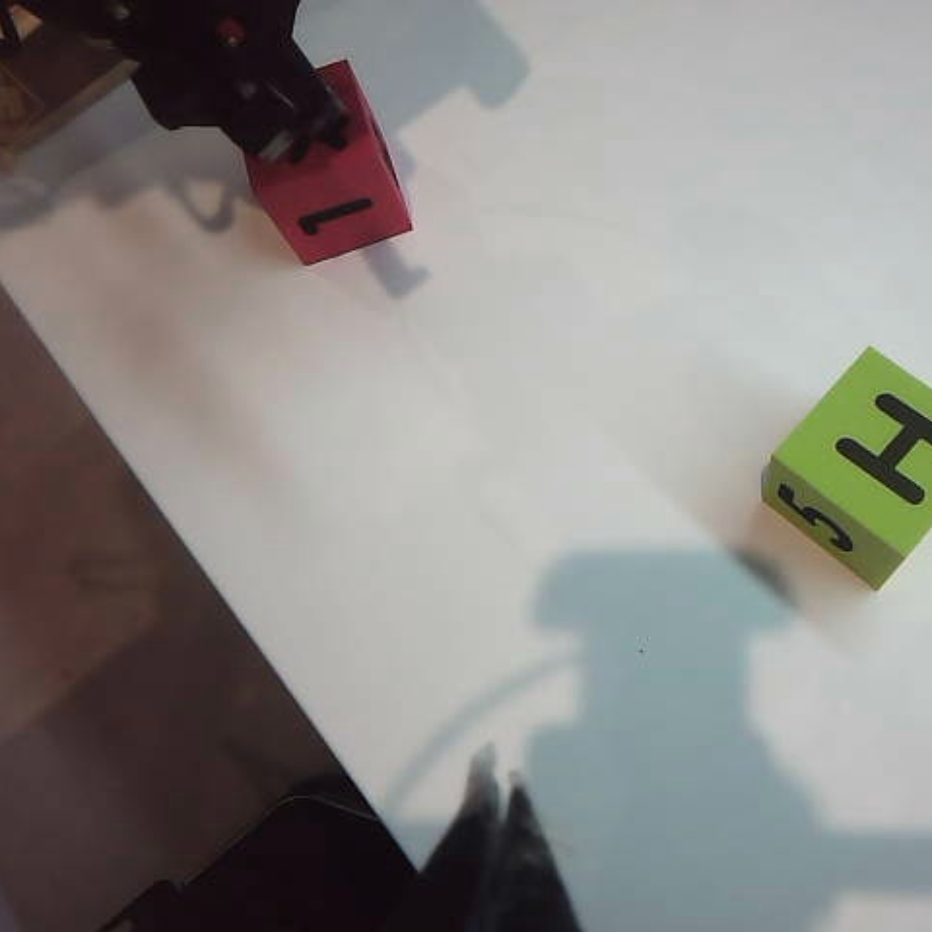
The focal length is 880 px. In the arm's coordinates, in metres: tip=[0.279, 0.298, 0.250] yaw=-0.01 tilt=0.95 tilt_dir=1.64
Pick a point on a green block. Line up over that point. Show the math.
Green block: pixel (886, 451)
Where the gripper would land: (629, 824)
Gap right in the image ~ 0.084 m
Gap up in the image ~ 0.111 m
Image right, in the arm's axes = (cos(yaw), sin(yaw)) = (cos(-0.01), sin(-0.01)) = (1.000, -0.010)
Image up, in the arm's axes = (-sin(yaw), cos(yaw)) = (0.010, 1.000)
Move = gap right * image right + gap up * image up = 0.084 * (1.000, -0.010) + 0.111 * (0.010, 1.000) = (0.085, 0.110) m
Target = tip + move = (0.279, 0.298) + (0.085, 0.110) = (0.364, 0.408) m
Distance to move = sqrt(0.085**2 + 0.110**2) = 0.139 m
Lined up to begin with (within 0.02 m)? 0.139 >= 0.02, so no
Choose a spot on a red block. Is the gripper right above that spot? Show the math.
Red block: pixel (336, 202)
Where the gripper would land: (629, 824)
Gap right in the image ~ -0.116 m
Gap up in the image ~ 0.231 m
Image right, in the arm's axes = (cos(yaw), sin(yaw)) = (cos(-0.01), sin(-0.01)) = (1.000, -0.010)
Image up, in the arm's axes = (-sin(yaw), cos(yaw)) = (0.010, 1.000)
Move = gap right * image right + gap up * image up = -0.116 * (1.000, -0.010) + 0.231 * (0.010, 1.000) = (-0.114, 0.232) m
Target = tip + move = (0.279, 0.298) + (-0.114, 0.232) = (0.165, 0.530) m
Distance to move = sqrt((-0.114)**2 + 0.232**2) = 0.258 m
Lined up (within 0.02 m)? 0.258 >= 0.02, so no
